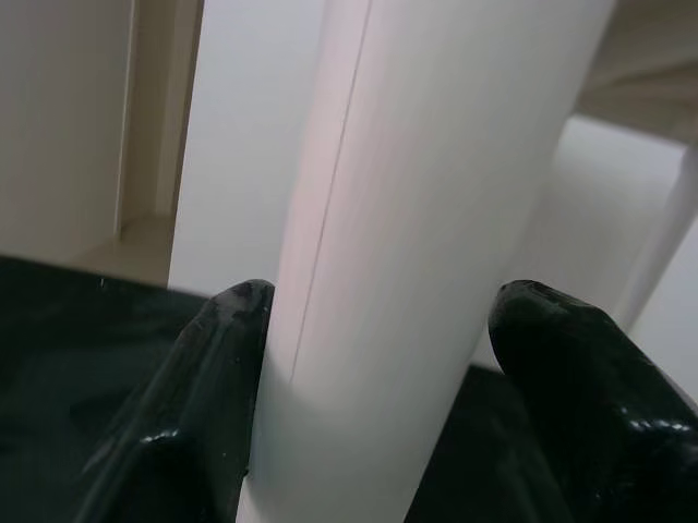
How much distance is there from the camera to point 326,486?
0.247ft

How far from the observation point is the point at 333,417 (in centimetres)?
7.1

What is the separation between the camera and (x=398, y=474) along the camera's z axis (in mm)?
78

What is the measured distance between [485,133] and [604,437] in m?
0.044

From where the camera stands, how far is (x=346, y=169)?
62mm

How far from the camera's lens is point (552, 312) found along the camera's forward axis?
7.5cm

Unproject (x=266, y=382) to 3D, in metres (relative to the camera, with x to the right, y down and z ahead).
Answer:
(-0.015, 0.021, 0.075)

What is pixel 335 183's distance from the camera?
6.4 cm

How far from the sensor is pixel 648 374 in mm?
61

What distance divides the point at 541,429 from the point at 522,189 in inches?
1.59

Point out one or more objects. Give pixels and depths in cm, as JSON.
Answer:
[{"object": "white round plastic table leg", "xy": [435, 219], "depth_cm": 6.1}]

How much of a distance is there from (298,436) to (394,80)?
57 mm

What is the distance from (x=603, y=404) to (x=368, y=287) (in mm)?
36

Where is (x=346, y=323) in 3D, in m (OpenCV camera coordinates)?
(-0.001, 0.009, 0.066)

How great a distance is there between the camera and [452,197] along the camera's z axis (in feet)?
0.199
